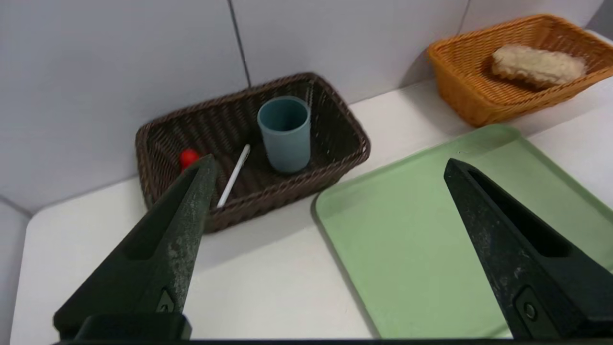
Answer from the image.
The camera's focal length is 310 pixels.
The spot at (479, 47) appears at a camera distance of 59.7 centimetres.
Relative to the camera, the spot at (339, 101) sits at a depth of 46.2 centimetres.
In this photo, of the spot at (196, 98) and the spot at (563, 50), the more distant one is the spot at (563, 50).
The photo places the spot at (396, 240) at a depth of 43.6 centimetres.
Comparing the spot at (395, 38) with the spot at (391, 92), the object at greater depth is the spot at (391, 92).
